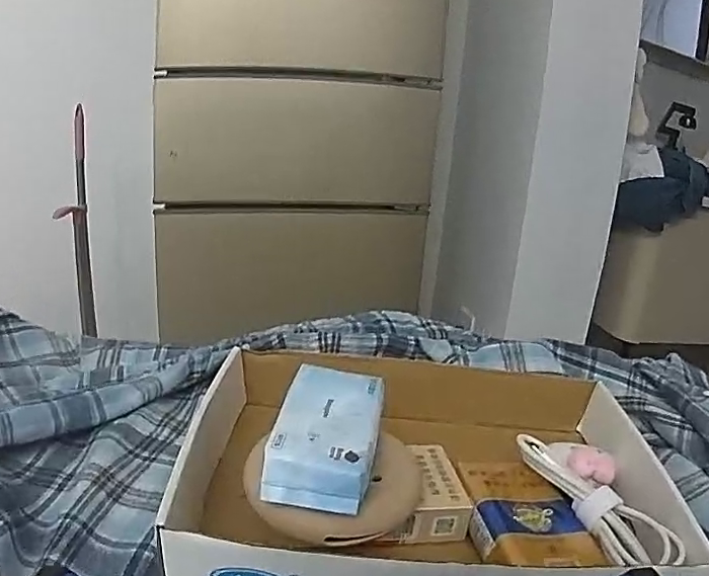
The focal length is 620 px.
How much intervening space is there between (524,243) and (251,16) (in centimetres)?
75.8

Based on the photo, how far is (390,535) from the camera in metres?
0.276

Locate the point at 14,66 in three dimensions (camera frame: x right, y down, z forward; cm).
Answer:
(-85.3, -60.2, 135.7)

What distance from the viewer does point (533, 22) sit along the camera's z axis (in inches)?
50.60

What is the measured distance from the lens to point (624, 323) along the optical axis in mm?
1527

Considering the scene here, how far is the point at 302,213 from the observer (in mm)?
1149

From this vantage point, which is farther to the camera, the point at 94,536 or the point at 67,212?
the point at 67,212

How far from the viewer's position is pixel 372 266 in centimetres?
121.3

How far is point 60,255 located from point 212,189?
26.96 inches

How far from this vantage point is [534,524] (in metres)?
0.272

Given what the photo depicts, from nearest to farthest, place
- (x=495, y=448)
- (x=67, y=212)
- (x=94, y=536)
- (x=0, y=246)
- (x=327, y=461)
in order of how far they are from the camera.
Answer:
1. (x=327, y=461)
2. (x=94, y=536)
3. (x=495, y=448)
4. (x=67, y=212)
5. (x=0, y=246)

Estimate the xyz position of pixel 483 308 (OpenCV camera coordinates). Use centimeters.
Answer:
(32.4, 4.7, 154.8)

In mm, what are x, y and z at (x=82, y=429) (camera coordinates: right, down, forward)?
(-166, 82, 345)

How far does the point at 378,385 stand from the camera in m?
0.294

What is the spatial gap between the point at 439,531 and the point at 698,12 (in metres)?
2.107

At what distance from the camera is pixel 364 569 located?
0.704ft

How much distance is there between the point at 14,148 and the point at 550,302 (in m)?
1.400

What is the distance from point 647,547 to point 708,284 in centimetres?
148.2

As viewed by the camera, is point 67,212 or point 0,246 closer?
point 67,212

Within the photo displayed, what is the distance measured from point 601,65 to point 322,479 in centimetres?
131.2

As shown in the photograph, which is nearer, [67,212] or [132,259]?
[67,212]

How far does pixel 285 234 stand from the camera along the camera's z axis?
1.155 m

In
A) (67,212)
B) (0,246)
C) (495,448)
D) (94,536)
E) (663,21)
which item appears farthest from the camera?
(663,21)
